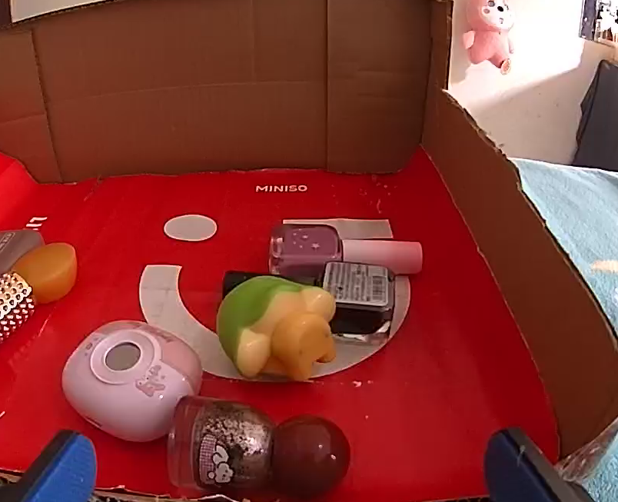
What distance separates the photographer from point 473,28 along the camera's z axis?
46.02 inches

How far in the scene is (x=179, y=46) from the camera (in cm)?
29.2

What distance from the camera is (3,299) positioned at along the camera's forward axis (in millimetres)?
186

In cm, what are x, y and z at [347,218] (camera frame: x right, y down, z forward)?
(2.4, -2.0, 29.6)

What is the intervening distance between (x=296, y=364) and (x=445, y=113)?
0.600 feet

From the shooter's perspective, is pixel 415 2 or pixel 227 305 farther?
pixel 415 2

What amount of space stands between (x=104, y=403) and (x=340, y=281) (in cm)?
11.0

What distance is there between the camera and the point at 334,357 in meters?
0.18

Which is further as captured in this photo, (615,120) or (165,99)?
(615,120)

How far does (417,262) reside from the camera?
0.23 metres

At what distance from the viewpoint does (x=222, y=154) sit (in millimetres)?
336

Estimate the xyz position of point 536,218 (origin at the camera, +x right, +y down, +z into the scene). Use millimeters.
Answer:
(82, -13, 156)

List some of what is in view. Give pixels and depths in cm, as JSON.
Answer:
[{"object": "red-lined cardboard tray", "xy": [449, 443], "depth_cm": 15.6}]

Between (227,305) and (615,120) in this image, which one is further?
(615,120)

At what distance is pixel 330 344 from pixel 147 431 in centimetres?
7.6

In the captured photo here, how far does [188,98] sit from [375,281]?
0.20 metres

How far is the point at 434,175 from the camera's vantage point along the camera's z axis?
0.965 feet

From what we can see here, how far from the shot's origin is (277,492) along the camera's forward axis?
0.13 m
